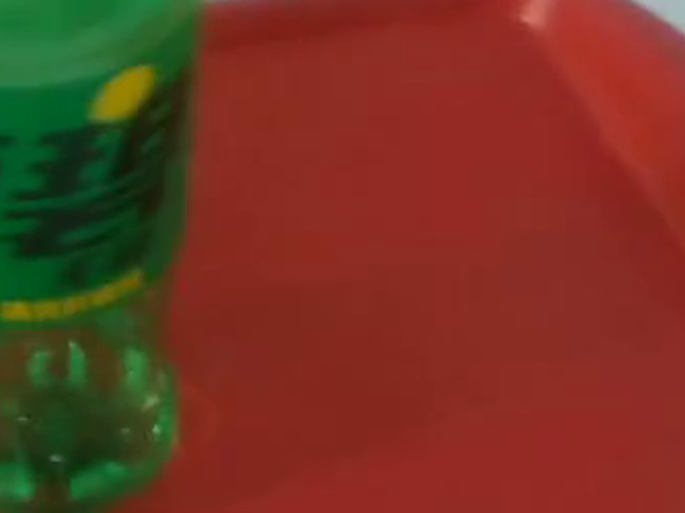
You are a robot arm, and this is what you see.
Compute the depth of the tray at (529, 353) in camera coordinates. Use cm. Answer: ~37.0 centimetres.
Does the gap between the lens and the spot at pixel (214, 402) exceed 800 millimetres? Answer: No.
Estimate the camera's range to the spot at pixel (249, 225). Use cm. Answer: ~38.7 centimetres.
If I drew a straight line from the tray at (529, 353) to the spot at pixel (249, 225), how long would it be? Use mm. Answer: ~93 millimetres.
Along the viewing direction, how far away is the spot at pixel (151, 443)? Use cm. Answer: ~31.1 centimetres.
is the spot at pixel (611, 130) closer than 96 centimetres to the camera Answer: Yes.
